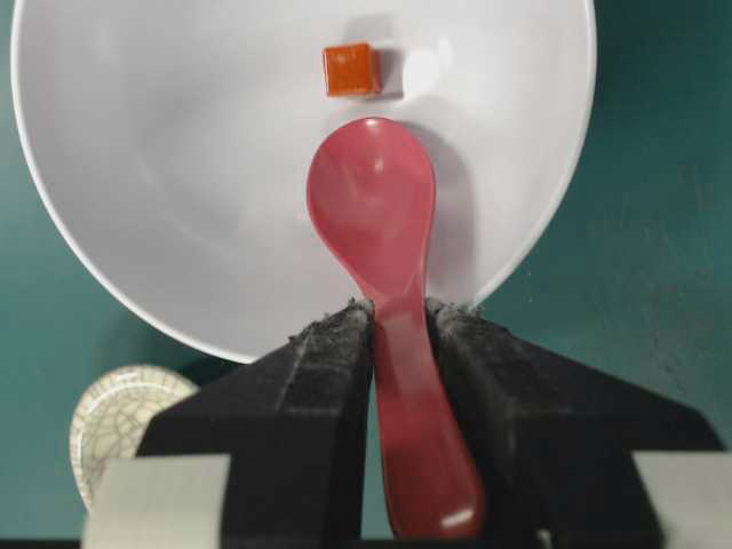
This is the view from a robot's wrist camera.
Depth reading at the scale in centimetres?

no scale in view

Where in the image do you see the block, and how far from the camera (in centimetres)?

(350,70), 22.5 cm

